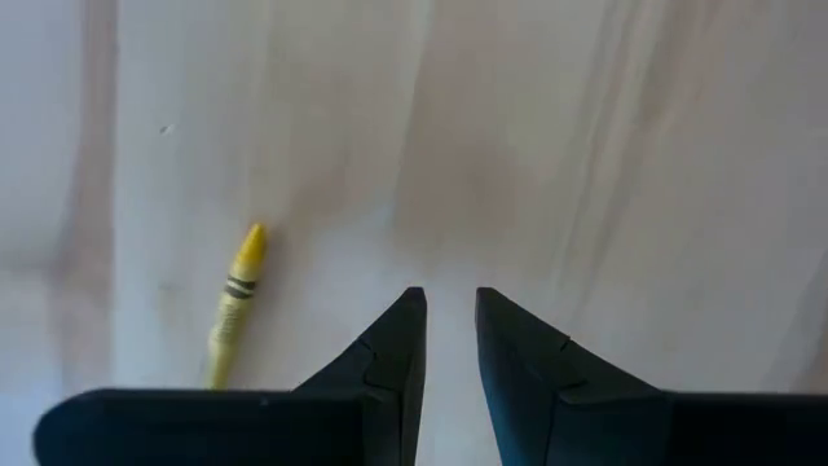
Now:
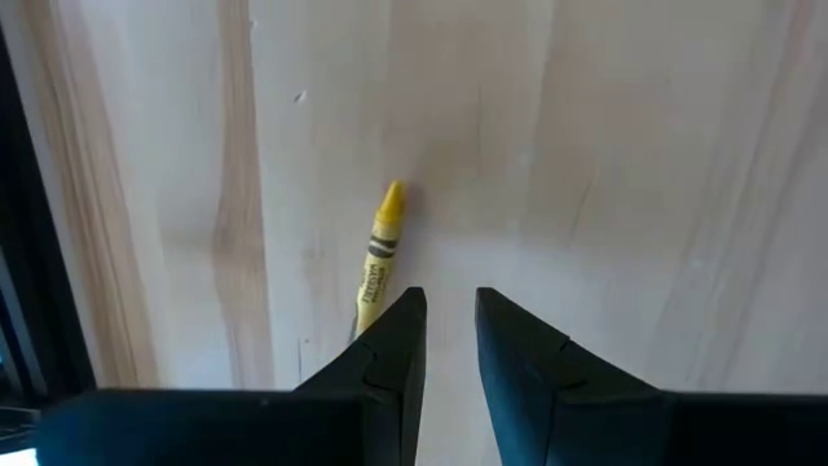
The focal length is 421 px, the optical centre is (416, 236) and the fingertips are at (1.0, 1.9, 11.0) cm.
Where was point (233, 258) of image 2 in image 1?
[76, 286]
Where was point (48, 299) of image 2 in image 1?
out of view
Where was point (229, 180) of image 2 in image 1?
[78, 204]
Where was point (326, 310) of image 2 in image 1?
[178, 346]
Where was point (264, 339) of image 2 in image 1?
[104, 375]
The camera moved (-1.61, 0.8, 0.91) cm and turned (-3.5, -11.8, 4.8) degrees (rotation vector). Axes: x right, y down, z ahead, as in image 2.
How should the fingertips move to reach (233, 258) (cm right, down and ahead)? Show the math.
Match in image 1: (76, 286)
Lens distortion: small, but the shift is too small to rely on once the turn is undone
Depth ≈ 15.5 cm
Right of the camera = (x - centre x) × depth / focal length = (233 - 416) × 15.5 / 421 = -6.7 cm
Down from the camera = (y - centre y) × depth / focal length = (258 - 236) × 15.5 / 421 = 0.8 cm
Offset = (right, down, depth) - fingertips = (-6.7, 0.8, 15.5) - (1.0, 1.9, 11.0) = (-7.7, -1.1, 4.5) cm
Between the fingers? no
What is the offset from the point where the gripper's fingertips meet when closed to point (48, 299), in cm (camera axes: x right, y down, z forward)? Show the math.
Match in image 1: out of view, so can't triangulate
Depth ≈ 17.5 cm
Right of the camera ≈ -15.6 cm
Down from the camera ≈ 2.7 cm
Offset = (right, down, depth) - fingertips = (-15.6, 2.7, 17.5) - (1.0, 1.9, 11.0) = (-16.6, 0.8, 6.5) cm
Between the fingers? no
